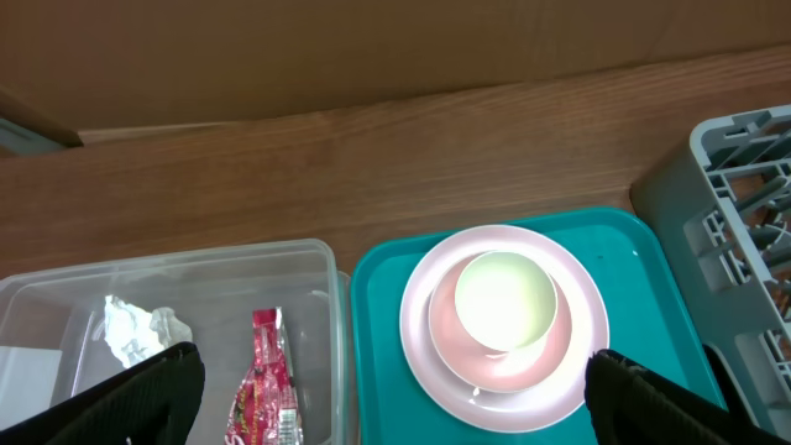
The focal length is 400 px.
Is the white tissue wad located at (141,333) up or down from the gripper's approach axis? down
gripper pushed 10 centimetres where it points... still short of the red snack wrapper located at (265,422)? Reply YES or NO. YES
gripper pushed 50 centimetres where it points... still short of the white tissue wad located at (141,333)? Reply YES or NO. NO
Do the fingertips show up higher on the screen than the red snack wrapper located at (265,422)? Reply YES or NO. YES
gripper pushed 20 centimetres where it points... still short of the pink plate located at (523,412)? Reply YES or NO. NO
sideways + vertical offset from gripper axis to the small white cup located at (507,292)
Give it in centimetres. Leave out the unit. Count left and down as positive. [-8.4, 10.7]
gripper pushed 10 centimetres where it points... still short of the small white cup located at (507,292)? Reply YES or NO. YES
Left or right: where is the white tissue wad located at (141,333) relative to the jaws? left
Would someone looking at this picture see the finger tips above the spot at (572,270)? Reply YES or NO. NO
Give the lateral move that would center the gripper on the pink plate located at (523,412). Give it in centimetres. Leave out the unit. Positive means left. -10.9
